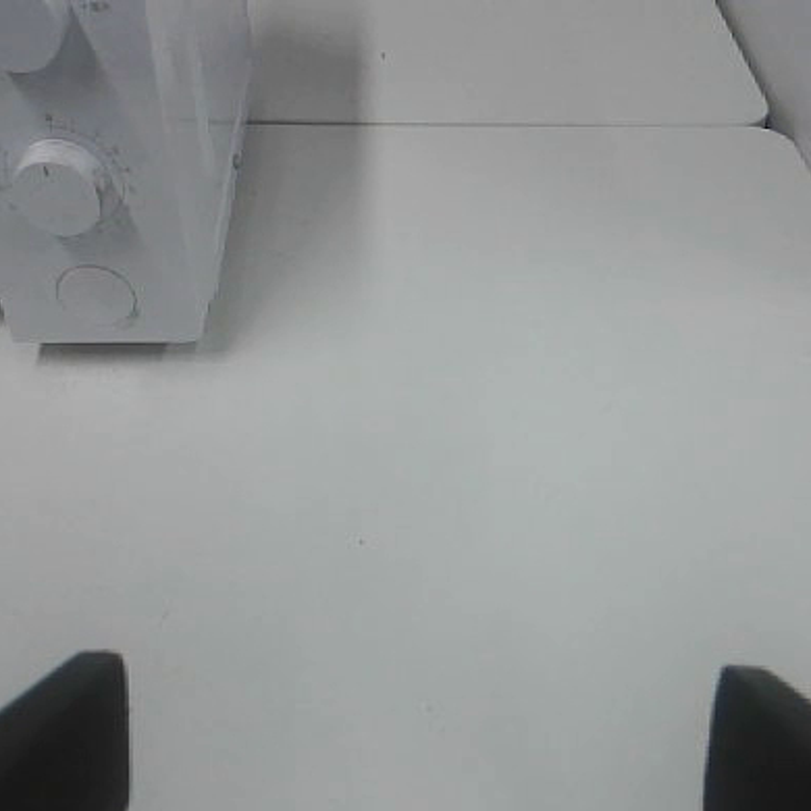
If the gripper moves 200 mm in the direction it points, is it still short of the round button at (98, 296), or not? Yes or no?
Yes
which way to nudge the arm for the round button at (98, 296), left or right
Left, that's it.
